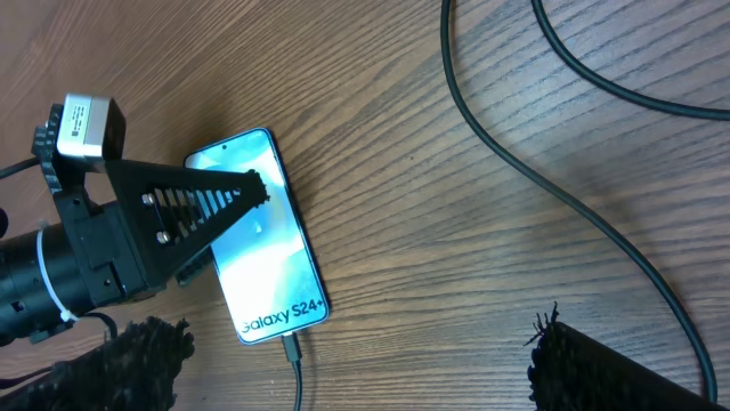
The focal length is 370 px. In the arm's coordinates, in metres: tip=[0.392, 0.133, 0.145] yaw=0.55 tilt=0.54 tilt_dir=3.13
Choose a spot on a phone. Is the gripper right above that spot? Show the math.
Phone: at (267, 270)
Going straight down, the gripper lands at: (475, 227)
Gap right in the image ≈ -0.153 m
Gap up in the image ≈ -0.047 m
Image right, in the arm's axes = (cos(yaw), sin(yaw)) = (cos(0.55), sin(0.55)) = (0.853, 0.523)
Image up, in the arm's axes = (-sin(yaw), cos(yaw)) = (-0.523, 0.853)
Move = gap right × image right + gap up × image up = -0.153 × (0.853, 0.523) + (-0.047) × (-0.523, 0.853) = (-0.106, -0.120) m
New position = tip + move = (0.392, 0.133) + (-0.106, -0.120) = (0.286, 0.013) m
Distance to move = √((-0.106)² + (-0.120)²) = 0.160 m
Lined up (within 0.02 m)? 0.160 ≥ 0.02, so no
